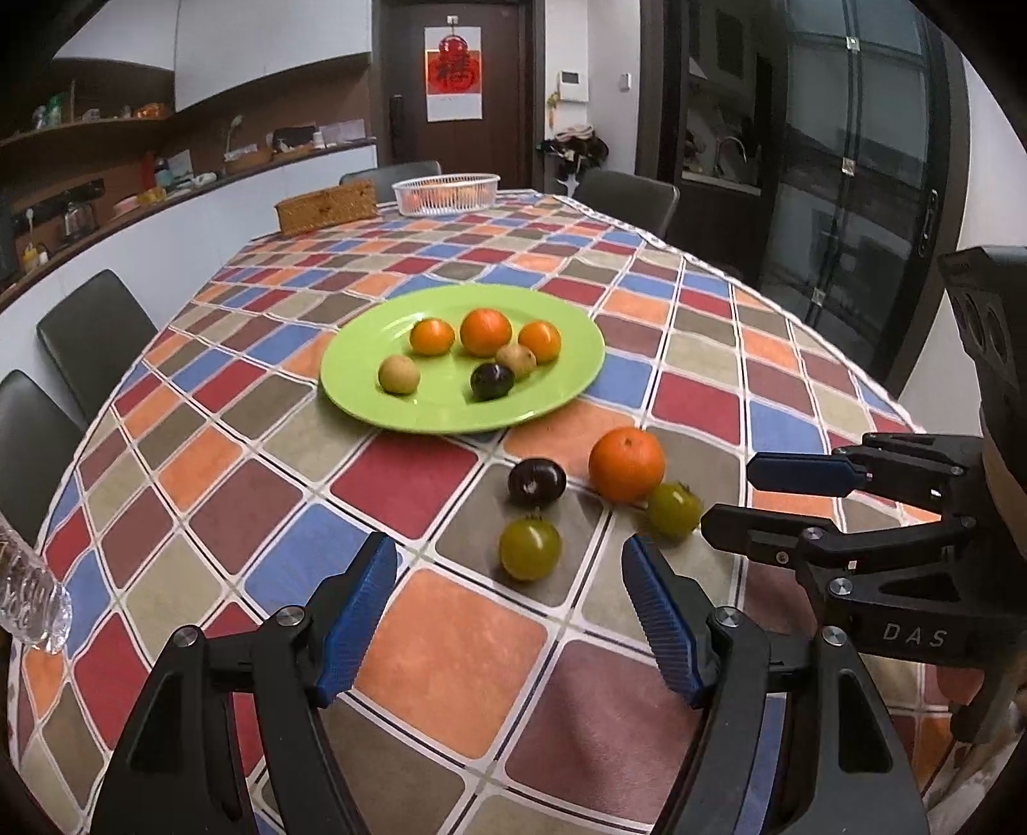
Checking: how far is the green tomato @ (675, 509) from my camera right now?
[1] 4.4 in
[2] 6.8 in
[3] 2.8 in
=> 2
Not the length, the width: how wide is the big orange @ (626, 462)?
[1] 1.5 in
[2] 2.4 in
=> 1
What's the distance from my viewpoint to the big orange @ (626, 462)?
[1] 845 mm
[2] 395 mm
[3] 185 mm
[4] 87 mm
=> 3
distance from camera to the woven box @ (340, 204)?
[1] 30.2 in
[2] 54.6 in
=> 1
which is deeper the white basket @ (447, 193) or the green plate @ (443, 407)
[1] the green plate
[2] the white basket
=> 2
